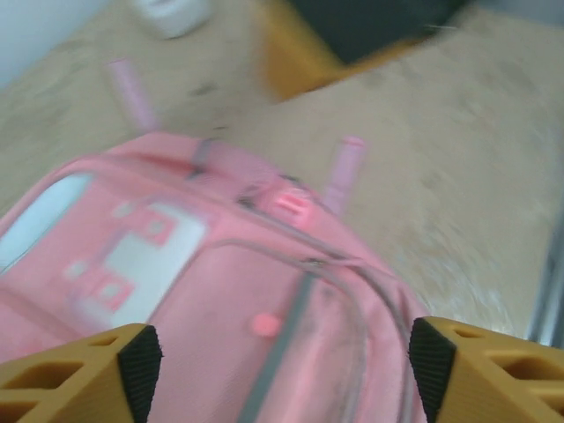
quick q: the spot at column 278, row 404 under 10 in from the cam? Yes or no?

yes

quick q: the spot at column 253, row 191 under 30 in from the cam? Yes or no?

yes

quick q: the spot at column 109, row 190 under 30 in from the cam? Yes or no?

yes

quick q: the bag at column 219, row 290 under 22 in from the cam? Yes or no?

yes

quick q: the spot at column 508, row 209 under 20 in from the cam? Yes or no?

yes

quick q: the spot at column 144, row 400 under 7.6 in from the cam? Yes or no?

yes

